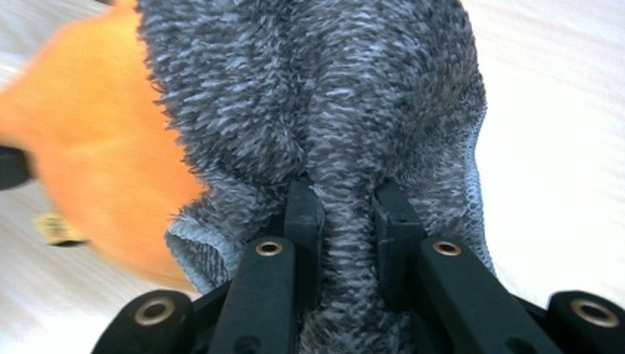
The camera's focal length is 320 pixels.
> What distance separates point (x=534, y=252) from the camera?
Around 18.3 centimeters.
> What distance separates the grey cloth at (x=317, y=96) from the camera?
Around 8.8 centimeters.
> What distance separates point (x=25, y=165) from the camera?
Around 12.3 centimeters.
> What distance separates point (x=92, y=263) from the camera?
Around 17.9 centimeters.
